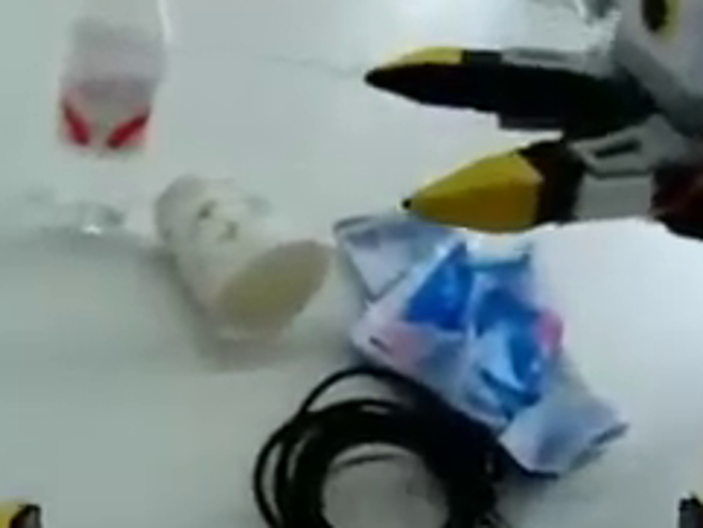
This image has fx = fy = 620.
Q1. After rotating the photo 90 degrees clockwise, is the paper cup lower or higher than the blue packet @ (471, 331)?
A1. higher

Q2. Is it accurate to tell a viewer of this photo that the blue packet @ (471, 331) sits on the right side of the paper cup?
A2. yes

